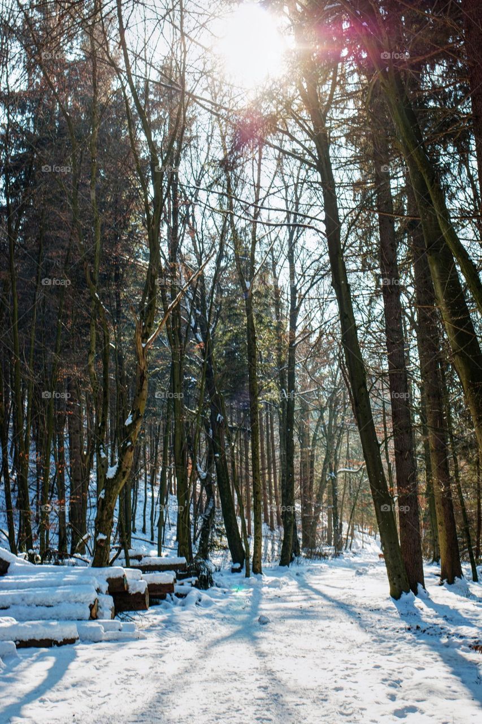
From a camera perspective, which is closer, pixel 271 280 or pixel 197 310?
pixel 197 310

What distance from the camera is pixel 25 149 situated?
44.3 ft

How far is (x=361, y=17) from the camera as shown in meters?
6.43

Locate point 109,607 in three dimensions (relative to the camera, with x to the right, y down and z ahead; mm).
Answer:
(-1663, 3093, 6867)

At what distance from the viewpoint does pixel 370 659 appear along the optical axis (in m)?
5.62

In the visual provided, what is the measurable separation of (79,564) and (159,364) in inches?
489

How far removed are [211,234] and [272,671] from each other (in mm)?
13316

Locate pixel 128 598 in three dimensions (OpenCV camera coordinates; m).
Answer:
(-1.66, 3.48, 8.01)

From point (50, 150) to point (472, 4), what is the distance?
33.1ft

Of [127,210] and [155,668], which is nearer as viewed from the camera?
[155,668]

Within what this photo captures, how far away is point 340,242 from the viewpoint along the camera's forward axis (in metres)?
9.78

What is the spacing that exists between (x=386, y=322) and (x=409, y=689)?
7.37 metres

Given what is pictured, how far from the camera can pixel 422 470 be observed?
47.2 ft

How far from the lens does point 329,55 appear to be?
25.0 ft

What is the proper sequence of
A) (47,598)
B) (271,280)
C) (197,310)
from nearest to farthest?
1. (47,598)
2. (197,310)
3. (271,280)

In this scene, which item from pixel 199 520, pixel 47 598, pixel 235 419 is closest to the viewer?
pixel 47 598

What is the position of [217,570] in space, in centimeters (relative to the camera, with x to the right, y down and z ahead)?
(-68, 617, 1606)

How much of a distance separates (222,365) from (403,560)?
1078 centimetres

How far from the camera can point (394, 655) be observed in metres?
5.84

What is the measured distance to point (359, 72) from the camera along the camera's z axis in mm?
7969

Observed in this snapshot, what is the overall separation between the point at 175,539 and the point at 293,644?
21329mm

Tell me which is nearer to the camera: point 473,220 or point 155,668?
point 155,668

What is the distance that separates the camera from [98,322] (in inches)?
567
